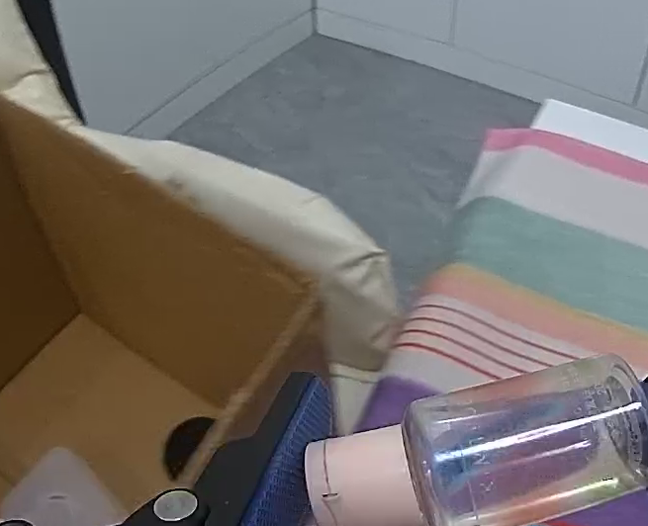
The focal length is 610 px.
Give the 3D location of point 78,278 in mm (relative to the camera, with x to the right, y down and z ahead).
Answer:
(-190, 13, 440)

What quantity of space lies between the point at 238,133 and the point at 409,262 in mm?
527

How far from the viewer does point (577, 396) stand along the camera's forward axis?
10.1 cm

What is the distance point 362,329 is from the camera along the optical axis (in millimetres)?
420

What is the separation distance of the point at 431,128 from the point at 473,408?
49.57 inches

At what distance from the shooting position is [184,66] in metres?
1.304

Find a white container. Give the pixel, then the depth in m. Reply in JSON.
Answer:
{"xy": [60, 488], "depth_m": 0.354}

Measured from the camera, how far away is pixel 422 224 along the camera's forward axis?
3.666 feet

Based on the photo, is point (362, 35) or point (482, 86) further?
point (362, 35)

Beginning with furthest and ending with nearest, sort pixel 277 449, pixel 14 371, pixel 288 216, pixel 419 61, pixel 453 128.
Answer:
pixel 419 61
pixel 453 128
pixel 14 371
pixel 288 216
pixel 277 449

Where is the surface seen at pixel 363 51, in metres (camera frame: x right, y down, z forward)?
(0.089, -0.554, 1.537)

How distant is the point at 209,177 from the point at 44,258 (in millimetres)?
146

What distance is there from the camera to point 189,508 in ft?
0.264

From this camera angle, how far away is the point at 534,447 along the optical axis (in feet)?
0.319

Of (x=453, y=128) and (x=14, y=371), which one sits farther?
(x=453, y=128)

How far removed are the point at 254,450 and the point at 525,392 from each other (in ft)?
0.162

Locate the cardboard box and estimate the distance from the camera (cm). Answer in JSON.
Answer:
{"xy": [14, 256], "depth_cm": 40.4}

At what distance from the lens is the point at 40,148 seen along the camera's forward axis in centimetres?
33.0

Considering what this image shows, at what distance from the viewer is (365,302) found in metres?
0.407

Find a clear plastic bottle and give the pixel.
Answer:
[530, 459]
